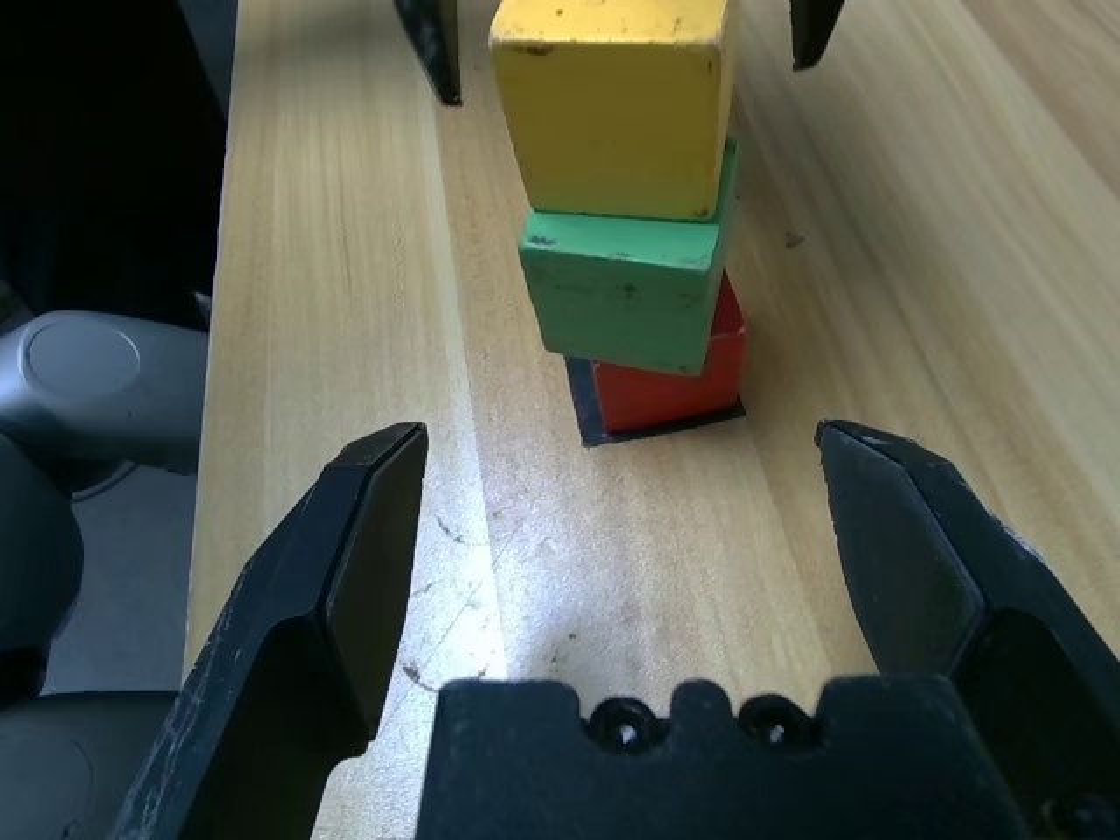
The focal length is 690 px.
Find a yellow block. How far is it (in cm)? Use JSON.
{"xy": [616, 86], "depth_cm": 11.9}
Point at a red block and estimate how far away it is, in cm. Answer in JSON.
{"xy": [636, 398], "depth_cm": 19.3}
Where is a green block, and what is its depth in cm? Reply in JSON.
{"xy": [623, 289], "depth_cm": 14.9}
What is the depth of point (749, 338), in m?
0.22
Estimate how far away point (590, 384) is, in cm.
21.7
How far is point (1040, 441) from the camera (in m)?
0.19
